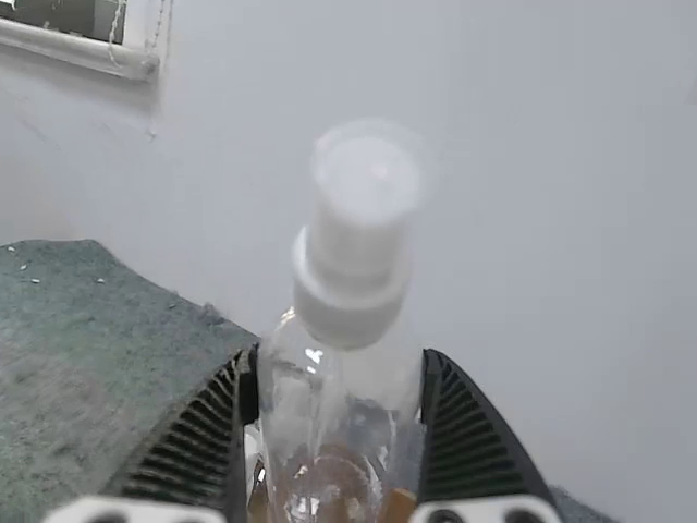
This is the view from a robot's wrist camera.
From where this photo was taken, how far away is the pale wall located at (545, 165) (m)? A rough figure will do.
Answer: Roughly 0.40 meters from the viewpoint.
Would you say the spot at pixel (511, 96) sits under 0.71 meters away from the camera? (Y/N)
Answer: Y
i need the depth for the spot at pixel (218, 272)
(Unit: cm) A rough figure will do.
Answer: 59 centimeters, roughly.
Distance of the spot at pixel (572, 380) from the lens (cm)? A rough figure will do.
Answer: Depth: 42 centimeters.
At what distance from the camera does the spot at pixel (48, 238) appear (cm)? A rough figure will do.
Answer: About 72 centimeters from the camera.
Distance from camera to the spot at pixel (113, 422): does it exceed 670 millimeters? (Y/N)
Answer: N
